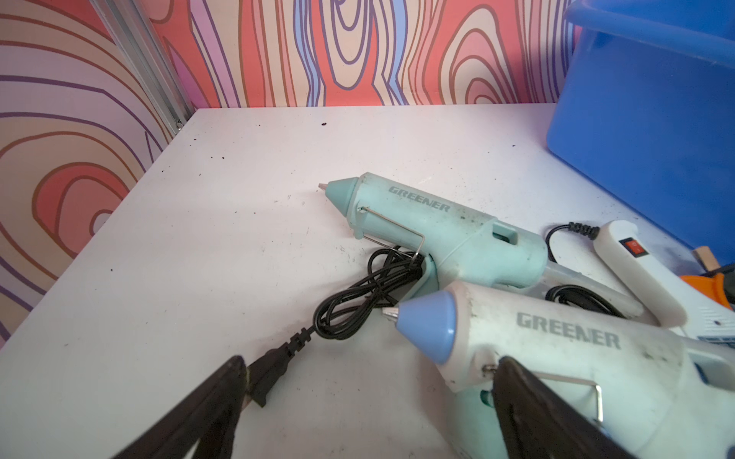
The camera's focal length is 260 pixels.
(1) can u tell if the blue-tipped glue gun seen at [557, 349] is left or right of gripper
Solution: Should be right.
